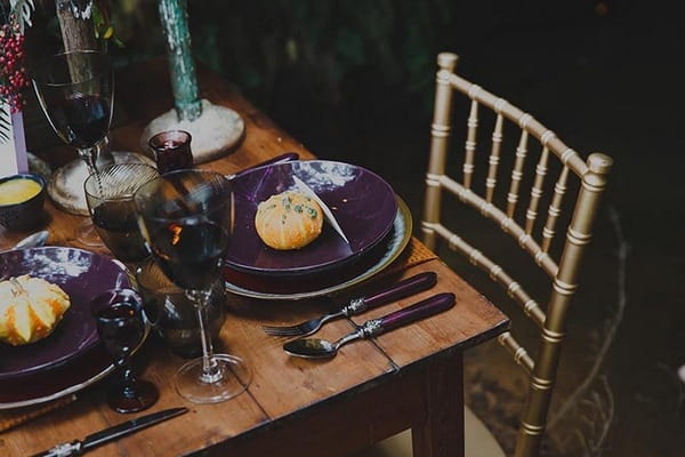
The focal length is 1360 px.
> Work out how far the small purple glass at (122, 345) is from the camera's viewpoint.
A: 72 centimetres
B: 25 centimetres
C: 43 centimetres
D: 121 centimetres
D
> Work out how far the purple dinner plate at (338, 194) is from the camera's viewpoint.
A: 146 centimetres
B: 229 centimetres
A
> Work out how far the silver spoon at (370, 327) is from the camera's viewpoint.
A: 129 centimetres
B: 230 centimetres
A
